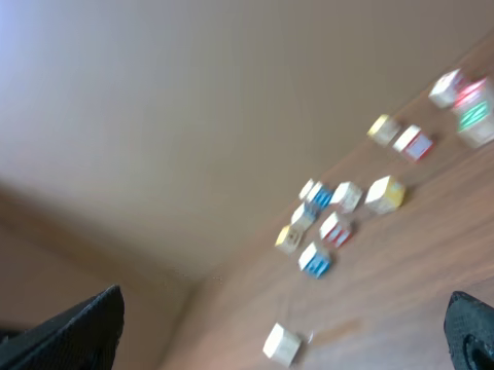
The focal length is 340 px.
<question>A scanner reads this picture one horizontal line at a time, beginning with the bottom line. Which of the bird cube at column 282, row 342 or the red-faced cube at column 337, row 226 does it reach first?
A: the red-faced cube
B: the bird cube</question>
<answer>B</answer>
<question>Gripper's trailing side when heading for the red-faced cube at column 337, row 226, camera view: left or right?
A: right
B: left</question>
<answer>B</answer>
